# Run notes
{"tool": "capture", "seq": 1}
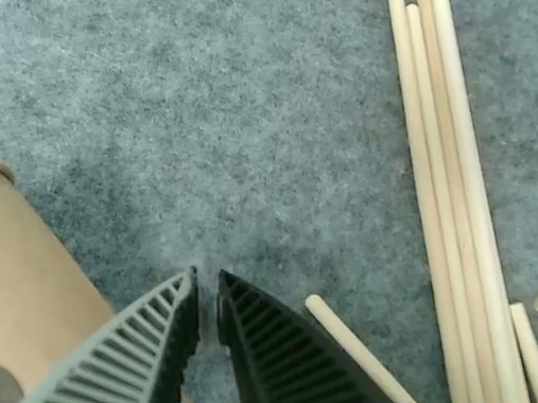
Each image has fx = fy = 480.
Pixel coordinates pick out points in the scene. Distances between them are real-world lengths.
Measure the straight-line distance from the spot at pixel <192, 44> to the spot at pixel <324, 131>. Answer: Just about 58 millimeters.
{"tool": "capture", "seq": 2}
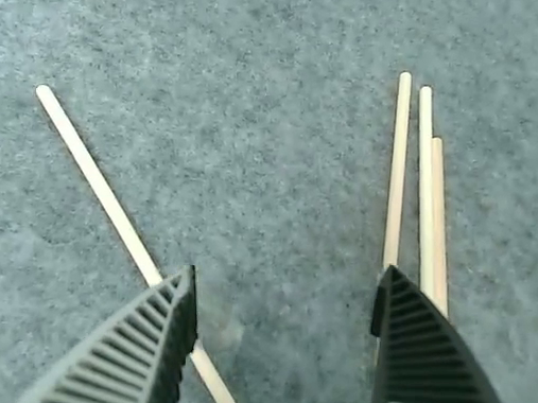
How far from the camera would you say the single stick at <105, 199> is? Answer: Around 180 millimeters.
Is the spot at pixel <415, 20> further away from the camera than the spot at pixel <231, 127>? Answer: Yep.
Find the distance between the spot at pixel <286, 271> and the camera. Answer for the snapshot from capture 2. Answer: Maybe 191 millimeters.
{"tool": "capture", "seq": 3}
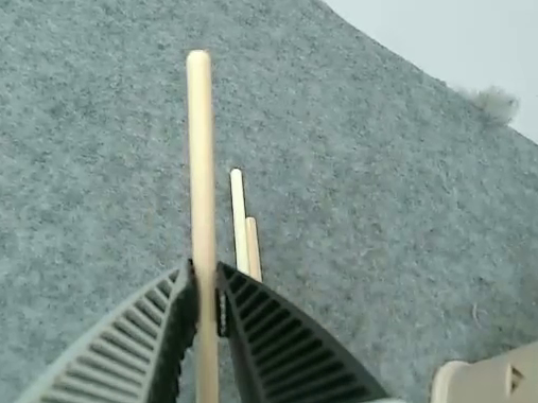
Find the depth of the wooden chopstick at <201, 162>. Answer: Estimated at 125 millimeters.
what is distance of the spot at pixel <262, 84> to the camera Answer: About 285 millimeters from the camera.
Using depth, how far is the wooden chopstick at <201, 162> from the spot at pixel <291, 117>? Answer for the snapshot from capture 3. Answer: 163 millimeters or so.
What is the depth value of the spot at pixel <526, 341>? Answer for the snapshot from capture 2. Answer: Roughly 209 millimeters.
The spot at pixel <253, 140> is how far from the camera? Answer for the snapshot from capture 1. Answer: About 173 millimeters.
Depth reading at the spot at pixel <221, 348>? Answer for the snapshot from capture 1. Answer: Its depth is about 160 millimeters.
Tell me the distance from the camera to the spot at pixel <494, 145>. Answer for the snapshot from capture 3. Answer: 343 millimeters or so.
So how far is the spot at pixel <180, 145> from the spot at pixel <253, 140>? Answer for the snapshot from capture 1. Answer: approx 26 millimeters
